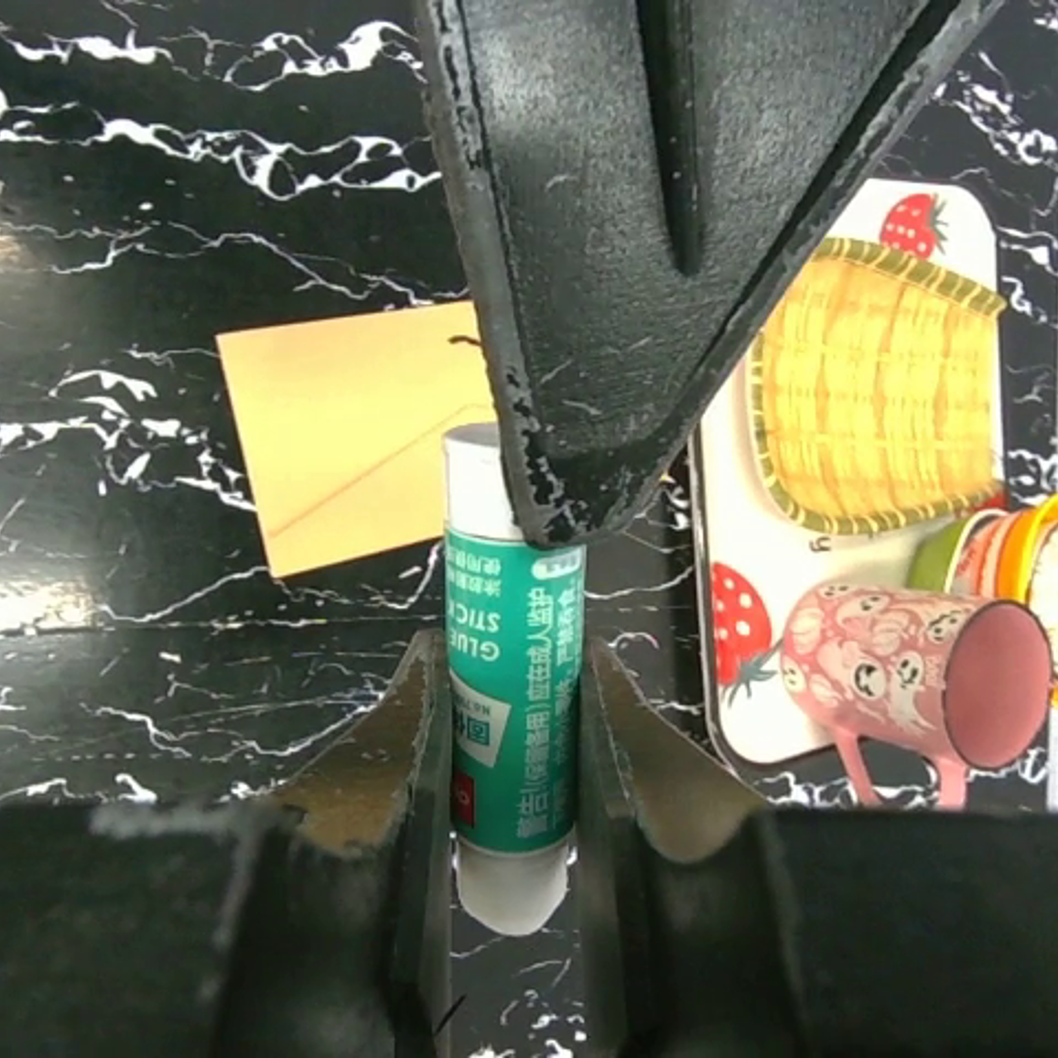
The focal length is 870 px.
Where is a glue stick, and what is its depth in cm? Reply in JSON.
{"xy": [512, 594], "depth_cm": 10.9}
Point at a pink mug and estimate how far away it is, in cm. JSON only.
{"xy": [933, 673], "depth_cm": 41.7}
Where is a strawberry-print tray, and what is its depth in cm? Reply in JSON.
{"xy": [763, 560], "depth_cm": 51.1}
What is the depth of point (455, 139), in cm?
8.3
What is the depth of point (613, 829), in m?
0.068
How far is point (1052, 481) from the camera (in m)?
0.633
